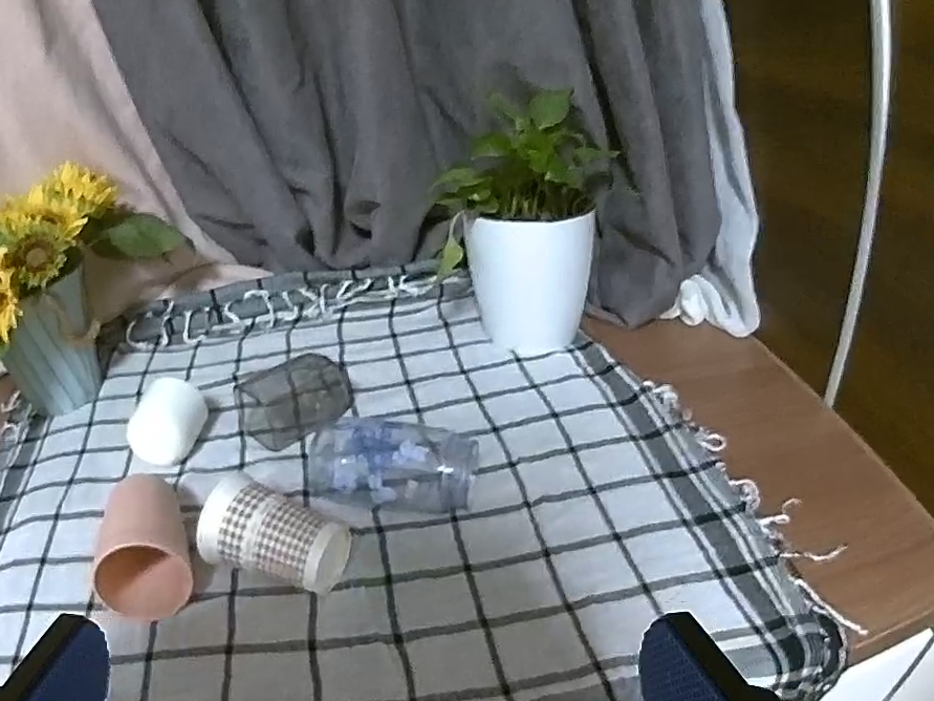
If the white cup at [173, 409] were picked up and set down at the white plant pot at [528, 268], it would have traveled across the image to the right.
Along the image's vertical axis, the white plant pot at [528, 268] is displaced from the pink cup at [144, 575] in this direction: up.
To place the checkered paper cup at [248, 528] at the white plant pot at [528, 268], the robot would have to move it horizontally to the right in the image.
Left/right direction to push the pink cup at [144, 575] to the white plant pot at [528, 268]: right.
